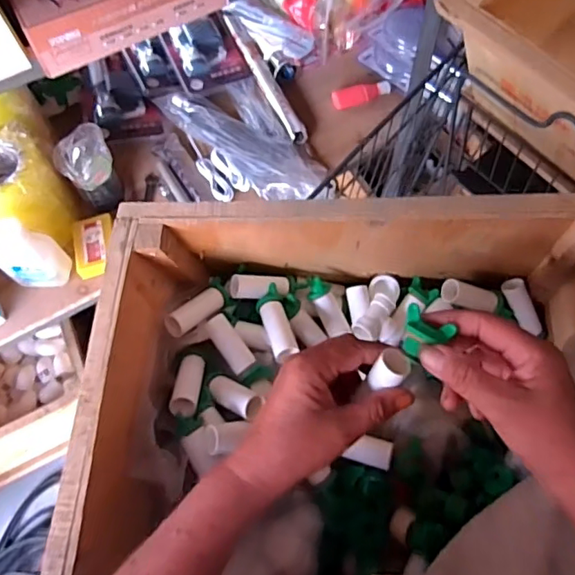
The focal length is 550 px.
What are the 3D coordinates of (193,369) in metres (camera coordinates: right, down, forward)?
(-0.083, 0.070, 0.521)

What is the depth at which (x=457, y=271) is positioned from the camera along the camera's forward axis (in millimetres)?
558

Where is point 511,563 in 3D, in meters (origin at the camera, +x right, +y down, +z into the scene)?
(0.142, 0.169, 0.375)

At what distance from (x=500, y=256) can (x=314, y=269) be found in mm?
181

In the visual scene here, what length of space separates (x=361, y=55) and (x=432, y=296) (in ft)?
2.398

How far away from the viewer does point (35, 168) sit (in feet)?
2.753

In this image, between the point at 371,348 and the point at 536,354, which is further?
the point at 371,348

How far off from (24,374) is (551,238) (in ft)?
3.723

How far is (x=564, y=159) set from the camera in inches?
24.62

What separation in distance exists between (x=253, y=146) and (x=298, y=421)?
2.331 ft

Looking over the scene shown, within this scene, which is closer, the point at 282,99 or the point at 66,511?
the point at 66,511

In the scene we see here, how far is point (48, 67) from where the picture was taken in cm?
46.6

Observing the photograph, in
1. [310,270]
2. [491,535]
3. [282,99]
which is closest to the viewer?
[491,535]

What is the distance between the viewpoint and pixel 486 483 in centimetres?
49.2

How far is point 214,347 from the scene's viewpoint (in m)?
0.528

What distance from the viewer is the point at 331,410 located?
0.385 metres

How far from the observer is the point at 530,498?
40.1cm

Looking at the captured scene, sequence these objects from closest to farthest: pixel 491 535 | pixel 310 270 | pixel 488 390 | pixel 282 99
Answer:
pixel 488 390, pixel 491 535, pixel 310 270, pixel 282 99

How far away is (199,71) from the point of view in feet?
3.428

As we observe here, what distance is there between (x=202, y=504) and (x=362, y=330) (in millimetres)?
229

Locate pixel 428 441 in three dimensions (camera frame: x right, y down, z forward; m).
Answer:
(0.127, 0.132, 0.517)

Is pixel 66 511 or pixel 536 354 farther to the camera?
pixel 66 511

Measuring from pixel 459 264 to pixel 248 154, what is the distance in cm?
55.9
